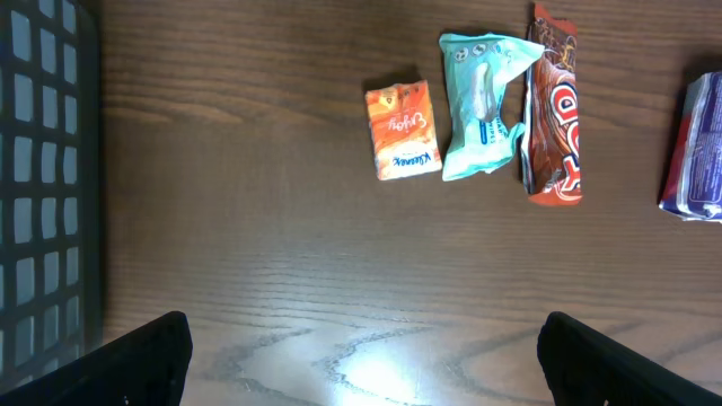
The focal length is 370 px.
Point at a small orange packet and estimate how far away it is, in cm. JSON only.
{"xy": [407, 153], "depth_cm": 29.0}
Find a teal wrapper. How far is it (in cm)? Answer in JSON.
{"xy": [487, 58], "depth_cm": 28.4}
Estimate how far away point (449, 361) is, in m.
0.332
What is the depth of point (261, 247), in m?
0.322
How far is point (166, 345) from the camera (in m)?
0.089
